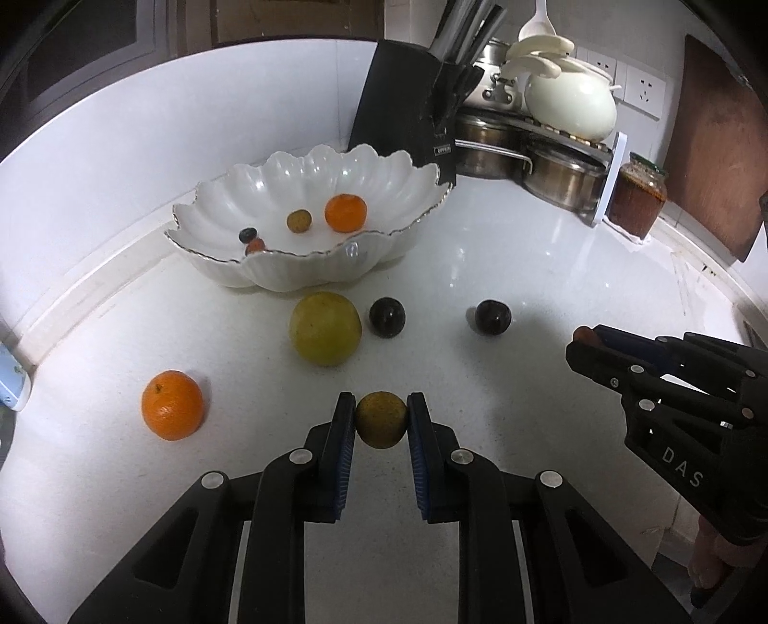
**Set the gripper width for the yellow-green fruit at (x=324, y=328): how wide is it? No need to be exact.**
46 mm.

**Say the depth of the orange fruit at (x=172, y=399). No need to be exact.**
141 mm.

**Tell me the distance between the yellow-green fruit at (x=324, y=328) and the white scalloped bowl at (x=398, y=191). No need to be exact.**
226 mm.

